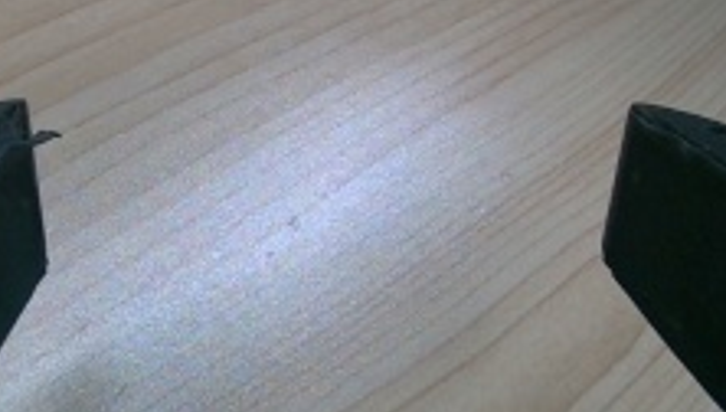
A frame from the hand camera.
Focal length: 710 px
[request] If I'm looking through this camera, how far away is the surface at 423,106? Report lengths in mm.
[reply] 184
[request] Range to the surface at 348,361? Report lengths in mm.
[reply] 147
[request] What's the camera's distance to the surface at 17,273? Report lengths in mm.
[reply] 90
[request] Of the surface at 407,351 and the surface at 511,86, which has the smaller depth?
[reply] surface at 407,351
[request] Camera distance of the surface at 622,305? Report lengths in mm.
[reply] 171
[request] The surface at 335,165 is how far from the camera? Report lengths in mm.
[reply] 168
[request] How far is the surface at 423,106 to the surface at 335,165? Report lengths in mm.
[reply] 31
